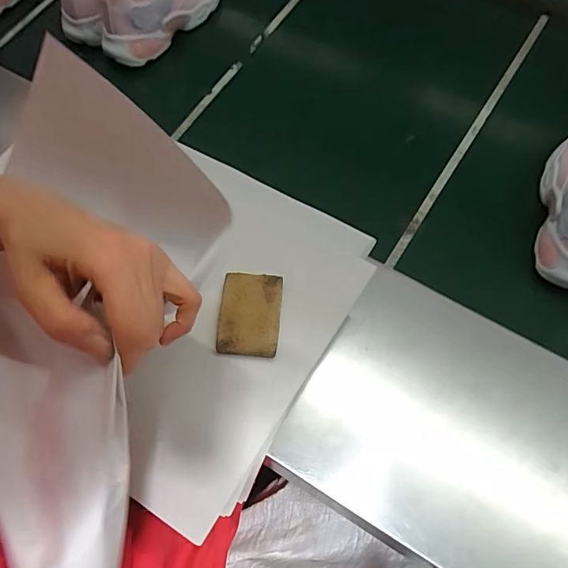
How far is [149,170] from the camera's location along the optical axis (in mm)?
285

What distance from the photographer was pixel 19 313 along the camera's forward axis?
315 millimetres

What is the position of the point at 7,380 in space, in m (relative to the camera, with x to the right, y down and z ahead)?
(-0.199, 0.069, 0.282)

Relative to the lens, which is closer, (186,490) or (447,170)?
(186,490)

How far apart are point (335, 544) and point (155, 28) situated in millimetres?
710

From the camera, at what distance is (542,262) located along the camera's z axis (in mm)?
520

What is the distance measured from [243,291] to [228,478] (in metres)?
0.155

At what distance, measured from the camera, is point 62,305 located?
0.659 ft

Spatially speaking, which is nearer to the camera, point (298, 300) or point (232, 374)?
point (232, 374)

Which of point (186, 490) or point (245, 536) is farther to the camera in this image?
point (245, 536)

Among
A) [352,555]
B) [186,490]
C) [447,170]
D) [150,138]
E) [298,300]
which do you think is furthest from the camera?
[447,170]

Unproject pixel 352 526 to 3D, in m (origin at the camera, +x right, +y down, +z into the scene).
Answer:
(0.083, 0.305, 0.513)

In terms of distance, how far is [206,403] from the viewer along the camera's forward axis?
1.100 ft

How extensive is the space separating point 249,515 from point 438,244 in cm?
44.4

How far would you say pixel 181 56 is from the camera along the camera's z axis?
0.690 m

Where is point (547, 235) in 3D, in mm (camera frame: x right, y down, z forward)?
(274, -41, 532)

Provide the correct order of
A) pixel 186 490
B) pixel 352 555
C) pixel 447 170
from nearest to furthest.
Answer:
pixel 186 490
pixel 352 555
pixel 447 170

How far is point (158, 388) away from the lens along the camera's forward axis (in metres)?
0.345

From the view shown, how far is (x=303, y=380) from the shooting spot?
0.351 meters

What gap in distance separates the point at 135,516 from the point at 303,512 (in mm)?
222

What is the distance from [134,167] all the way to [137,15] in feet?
1.371

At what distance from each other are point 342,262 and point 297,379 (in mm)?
114

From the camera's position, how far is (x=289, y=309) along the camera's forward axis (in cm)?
38.3
